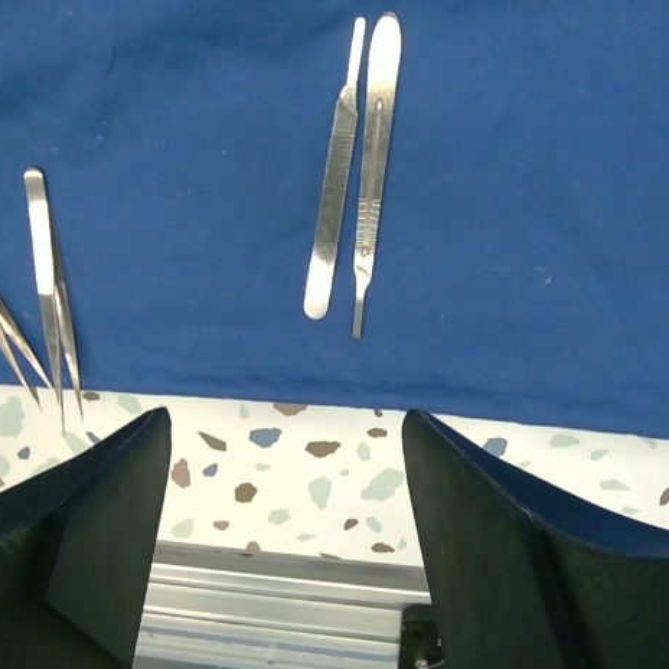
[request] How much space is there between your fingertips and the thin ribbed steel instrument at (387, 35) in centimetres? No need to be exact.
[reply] 16 cm.
